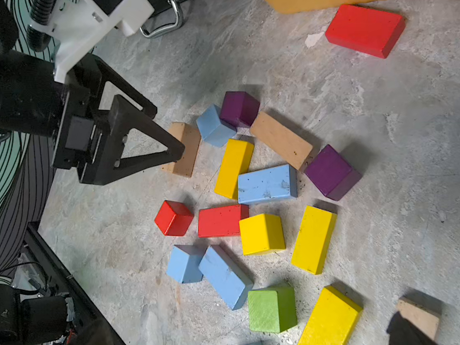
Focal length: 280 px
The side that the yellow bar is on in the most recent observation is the right.
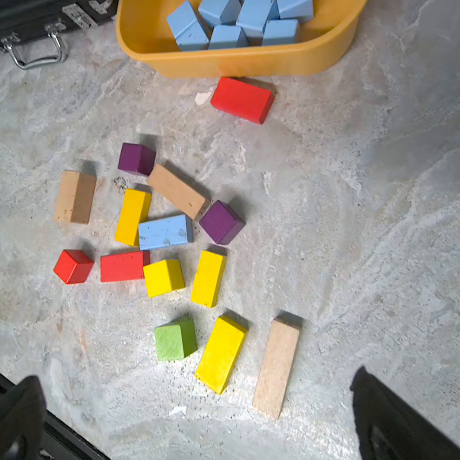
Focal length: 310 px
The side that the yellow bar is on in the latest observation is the left.
